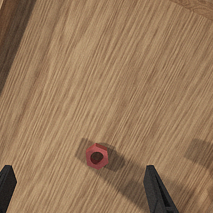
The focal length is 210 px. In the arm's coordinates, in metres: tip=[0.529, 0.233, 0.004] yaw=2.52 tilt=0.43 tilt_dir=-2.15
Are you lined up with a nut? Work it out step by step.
Nut: pixel (95, 162)
Where the gripper would land: (84, 147)
Gap right in the picture: about 0.011 m
Gap up in the picture: about -0.012 m
Picture right, in the arm's axes = (cos(yaw), sin(yaw)) = (cos(2.52), sin(2.52)) = (-0.813, 0.582)
Picture up, in the arm's axes = (-sin(yaw), cos(yaw)) = (-0.582, -0.813)
Move = gap right * picture right + gap up * picture up = 0.011 * (-0.813, 0.582) + (-0.012) * (-0.582, -0.813) = (-0.002, 0.016) m
New position = tip + move = (0.529, 0.233) + (-0.002, 0.016) = (0.527, 0.249) m
Distance to move = sqrt((-0.002)^2 + 0.016^2) = 0.016 m
Lined up (within 0.02 m)? 0.016 < 0.02, so yes
